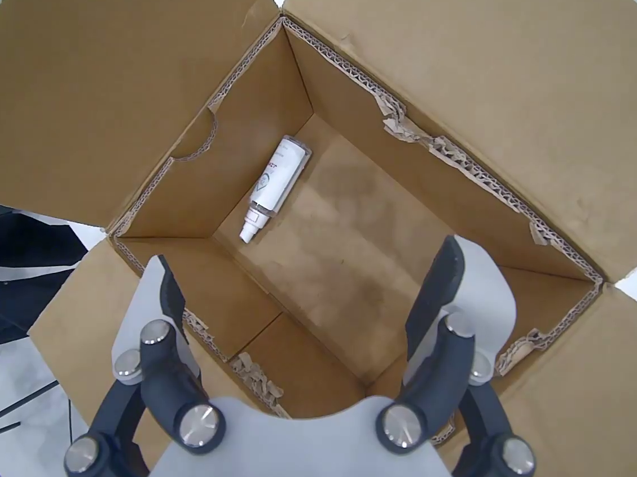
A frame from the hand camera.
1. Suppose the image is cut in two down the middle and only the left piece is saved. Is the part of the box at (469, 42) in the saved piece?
No.
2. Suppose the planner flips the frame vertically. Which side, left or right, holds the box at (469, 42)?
Right.
